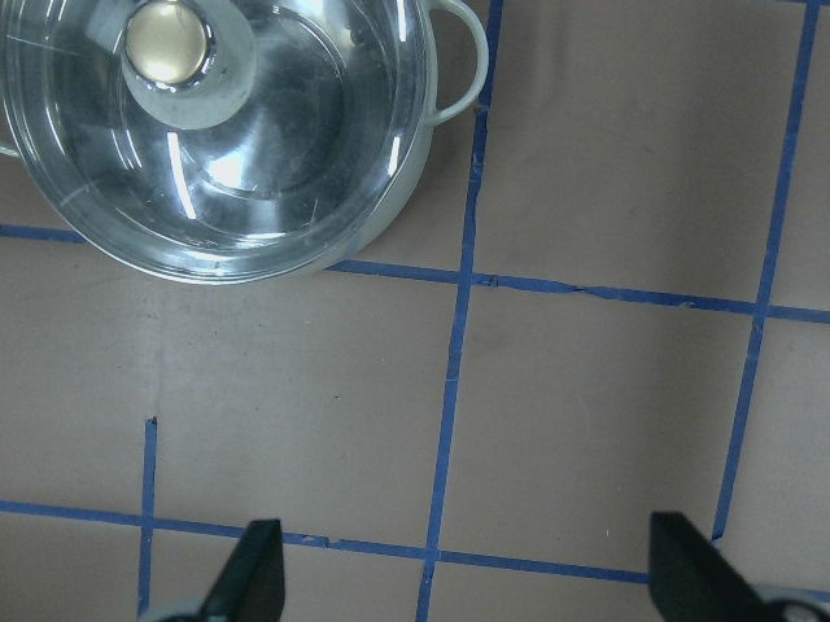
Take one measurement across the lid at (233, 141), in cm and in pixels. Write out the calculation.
True size ≈ 22.6 cm
Edges: (17, 141), (413, 141)
Size in the image = 413 − 17 = 396 px
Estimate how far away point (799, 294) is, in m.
0.477
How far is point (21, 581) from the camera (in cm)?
53.1
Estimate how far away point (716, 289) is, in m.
0.479
